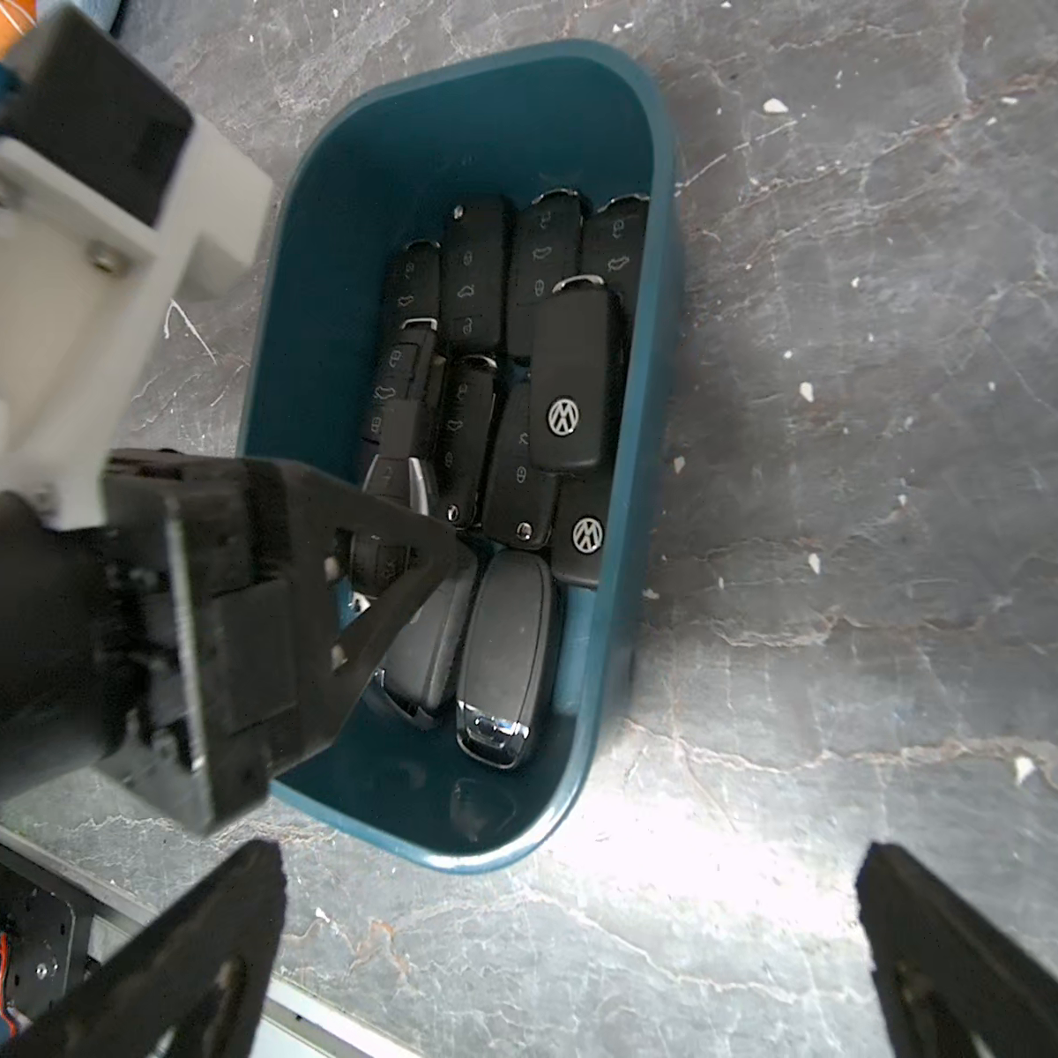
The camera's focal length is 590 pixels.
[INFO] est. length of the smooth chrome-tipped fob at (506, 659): 7.9 centimeters
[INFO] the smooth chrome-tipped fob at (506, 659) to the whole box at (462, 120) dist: 19.3 centimeters
